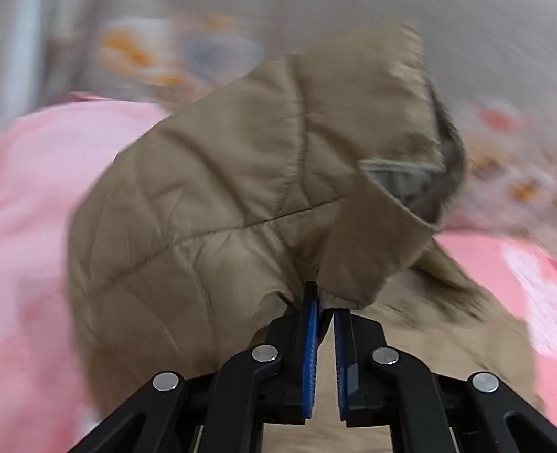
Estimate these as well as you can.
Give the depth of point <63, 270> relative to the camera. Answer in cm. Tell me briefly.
34.3 cm from the camera.
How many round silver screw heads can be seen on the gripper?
There are four round silver screw heads.
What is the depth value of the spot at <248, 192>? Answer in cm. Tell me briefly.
12.9 cm or so.
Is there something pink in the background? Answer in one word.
Yes
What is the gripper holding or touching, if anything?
Olive-brown fabric, perhaps a garment
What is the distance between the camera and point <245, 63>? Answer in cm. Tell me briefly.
Roughly 43.5 cm from the viewpoint.
